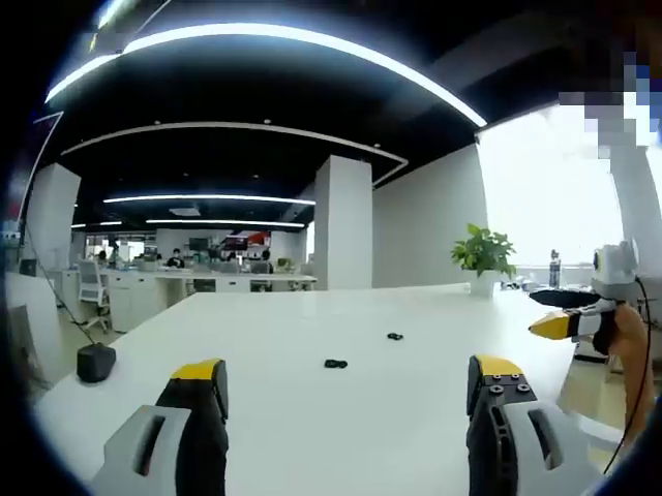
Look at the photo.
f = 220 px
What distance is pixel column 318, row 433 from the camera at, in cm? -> 15 centimetres.
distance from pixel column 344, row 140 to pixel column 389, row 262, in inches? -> 85 inches.
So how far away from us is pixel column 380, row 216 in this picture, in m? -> 4.07 metres.
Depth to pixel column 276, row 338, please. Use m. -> 0.41 metres.
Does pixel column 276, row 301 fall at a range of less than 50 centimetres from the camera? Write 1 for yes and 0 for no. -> 0
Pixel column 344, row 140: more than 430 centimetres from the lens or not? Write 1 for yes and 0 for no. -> 0
